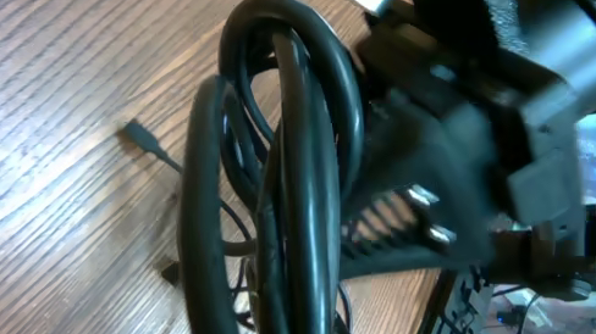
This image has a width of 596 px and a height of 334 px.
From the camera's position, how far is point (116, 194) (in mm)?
287

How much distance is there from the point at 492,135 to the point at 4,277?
27.8 cm

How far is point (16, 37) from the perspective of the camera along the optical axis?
0.273 metres

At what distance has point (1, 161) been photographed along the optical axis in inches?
9.99

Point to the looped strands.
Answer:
[290, 212]

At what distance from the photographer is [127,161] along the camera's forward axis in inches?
11.64

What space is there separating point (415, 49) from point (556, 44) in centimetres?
4.1

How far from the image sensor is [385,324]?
40.1cm

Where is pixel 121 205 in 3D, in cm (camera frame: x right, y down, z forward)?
(-12.6, 2.8, 28.7)

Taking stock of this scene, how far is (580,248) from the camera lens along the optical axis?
13.59 inches

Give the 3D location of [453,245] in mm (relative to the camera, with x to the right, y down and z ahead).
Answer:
(51, 26, 128)

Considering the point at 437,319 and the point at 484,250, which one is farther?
the point at 437,319

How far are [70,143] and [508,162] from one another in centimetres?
27.4

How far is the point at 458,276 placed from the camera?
43.9 cm

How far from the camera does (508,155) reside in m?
0.104

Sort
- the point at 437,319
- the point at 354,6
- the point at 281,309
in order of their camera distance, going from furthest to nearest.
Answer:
the point at 354,6
the point at 437,319
the point at 281,309

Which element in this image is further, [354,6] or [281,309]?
[354,6]

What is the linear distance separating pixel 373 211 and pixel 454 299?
36.5 cm
